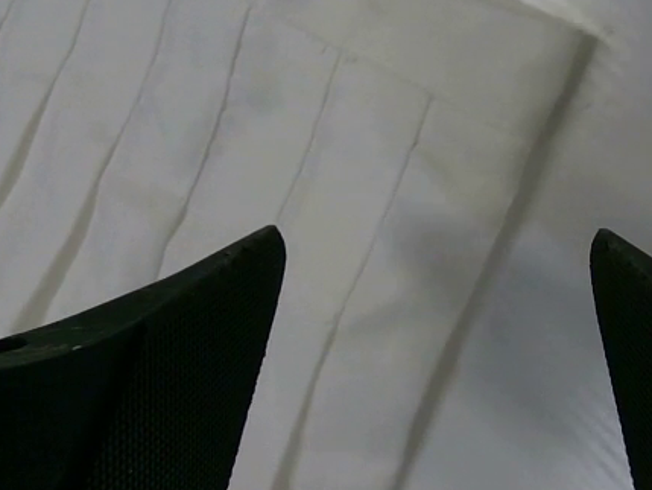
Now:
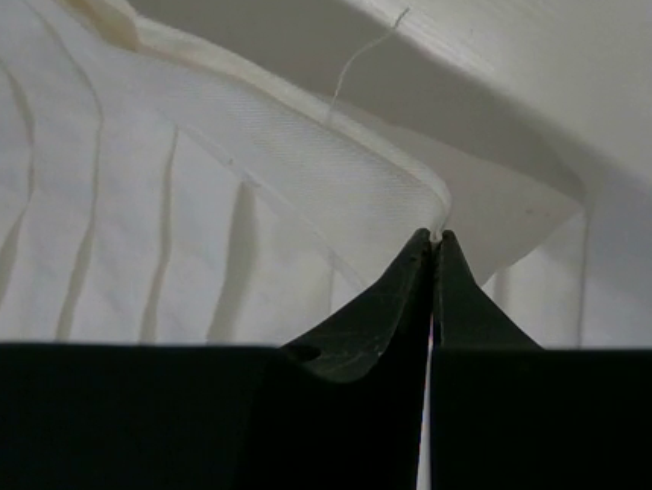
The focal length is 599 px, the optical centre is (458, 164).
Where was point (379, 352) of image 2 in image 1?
on the gripper
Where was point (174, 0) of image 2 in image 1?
out of view
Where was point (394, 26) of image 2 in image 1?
out of view
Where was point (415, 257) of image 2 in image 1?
on the gripper
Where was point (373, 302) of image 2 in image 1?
on the gripper
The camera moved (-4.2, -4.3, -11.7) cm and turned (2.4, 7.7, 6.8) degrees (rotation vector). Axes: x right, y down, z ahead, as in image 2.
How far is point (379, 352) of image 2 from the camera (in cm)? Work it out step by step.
Same point in image 1: it moves with the camera, so can't triangulate
Depth by eye ~ 7.5 cm
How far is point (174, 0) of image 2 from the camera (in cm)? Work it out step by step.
Same point in image 1: out of view, so can't triangulate
Depth by eye ~ 32.0 cm
